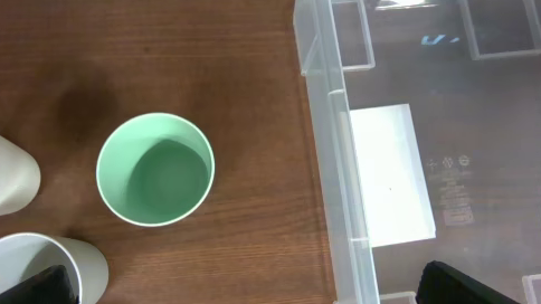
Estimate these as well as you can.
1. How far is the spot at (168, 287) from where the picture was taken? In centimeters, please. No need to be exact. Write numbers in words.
thirty centimetres
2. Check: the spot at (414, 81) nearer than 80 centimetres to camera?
yes
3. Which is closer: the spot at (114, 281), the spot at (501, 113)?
the spot at (114, 281)
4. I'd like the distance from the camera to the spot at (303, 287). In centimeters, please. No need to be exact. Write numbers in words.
thirty-one centimetres
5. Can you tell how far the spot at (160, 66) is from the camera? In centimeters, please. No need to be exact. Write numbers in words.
thirty-four centimetres
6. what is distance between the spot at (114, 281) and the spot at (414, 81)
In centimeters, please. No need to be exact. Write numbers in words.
thirty-three centimetres
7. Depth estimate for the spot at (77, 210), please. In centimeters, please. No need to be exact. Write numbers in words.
thirty-one centimetres
